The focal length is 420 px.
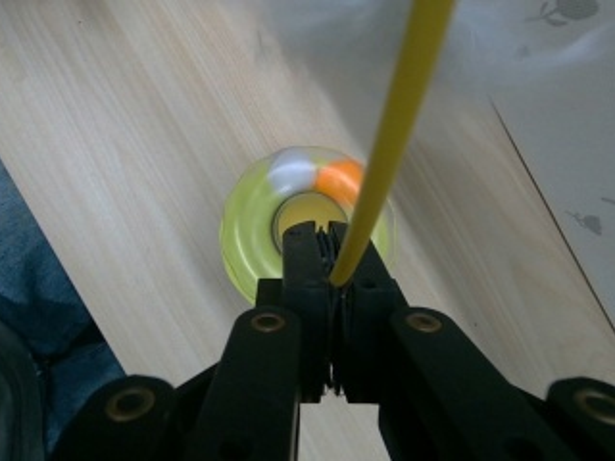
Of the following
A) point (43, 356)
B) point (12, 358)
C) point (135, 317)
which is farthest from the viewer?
point (43, 356)

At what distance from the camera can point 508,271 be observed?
265 millimetres

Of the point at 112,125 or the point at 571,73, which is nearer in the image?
the point at 571,73

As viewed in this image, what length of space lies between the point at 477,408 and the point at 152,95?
0.255 metres

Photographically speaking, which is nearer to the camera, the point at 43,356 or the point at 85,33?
the point at 85,33

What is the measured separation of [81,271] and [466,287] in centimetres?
23.8

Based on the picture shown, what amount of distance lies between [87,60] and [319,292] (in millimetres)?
249

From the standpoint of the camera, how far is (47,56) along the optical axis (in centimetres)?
25.1

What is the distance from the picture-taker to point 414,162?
26.3 centimetres

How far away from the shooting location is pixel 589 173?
0.705ft

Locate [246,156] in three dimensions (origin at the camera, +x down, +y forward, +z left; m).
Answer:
(-0.046, 0.257, 0.038)

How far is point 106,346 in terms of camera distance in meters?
0.364

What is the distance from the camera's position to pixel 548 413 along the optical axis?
0.061m

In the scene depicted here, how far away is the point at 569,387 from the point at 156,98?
0.255m

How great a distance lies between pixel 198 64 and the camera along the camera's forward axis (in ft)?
0.841

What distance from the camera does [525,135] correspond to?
24.7 centimetres

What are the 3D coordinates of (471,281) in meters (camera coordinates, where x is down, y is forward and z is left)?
(0.032, 0.264, -0.101)

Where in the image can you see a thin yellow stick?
(398, 106)

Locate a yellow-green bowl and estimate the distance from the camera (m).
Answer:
(250, 235), 0.173 m
